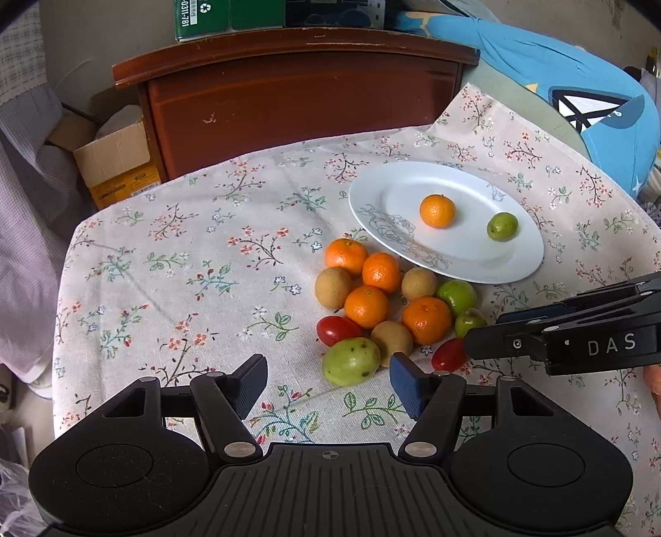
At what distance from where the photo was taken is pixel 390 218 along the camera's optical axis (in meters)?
0.279

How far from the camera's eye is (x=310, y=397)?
17.6 cm

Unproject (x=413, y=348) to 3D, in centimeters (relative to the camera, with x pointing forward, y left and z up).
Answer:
(19.9, -5.5, -4.2)

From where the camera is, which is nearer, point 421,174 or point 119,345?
point 119,345

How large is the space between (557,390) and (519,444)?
0.585 ft

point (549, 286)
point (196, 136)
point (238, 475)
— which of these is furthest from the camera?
point (196, 136)

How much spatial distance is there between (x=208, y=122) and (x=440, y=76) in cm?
33.9

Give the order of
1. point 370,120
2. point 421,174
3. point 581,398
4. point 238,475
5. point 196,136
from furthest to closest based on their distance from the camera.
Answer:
point 370,120 → point 421,174 → point 196,136 → point 581,398 → point 238,475

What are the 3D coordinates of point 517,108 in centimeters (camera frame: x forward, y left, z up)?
(33.0, -26.6, 25.4)

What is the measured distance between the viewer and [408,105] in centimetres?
38.9

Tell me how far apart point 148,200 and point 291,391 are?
0.272 m

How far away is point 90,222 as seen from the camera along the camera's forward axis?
27.0cm

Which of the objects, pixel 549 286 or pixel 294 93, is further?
pixel 294 93

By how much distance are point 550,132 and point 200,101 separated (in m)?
0.437

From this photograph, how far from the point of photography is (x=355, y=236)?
274 mm

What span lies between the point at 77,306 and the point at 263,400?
0.634 feet

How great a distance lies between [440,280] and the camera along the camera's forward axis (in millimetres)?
231

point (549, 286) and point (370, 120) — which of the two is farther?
point (370, 120)

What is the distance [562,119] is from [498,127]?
108 millimetres

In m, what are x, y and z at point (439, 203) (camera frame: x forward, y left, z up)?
(0.261, -0.098, 0.074)

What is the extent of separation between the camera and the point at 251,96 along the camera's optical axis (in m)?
0.294

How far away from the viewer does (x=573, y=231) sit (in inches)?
11.77

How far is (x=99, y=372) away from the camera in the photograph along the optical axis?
0.171 m
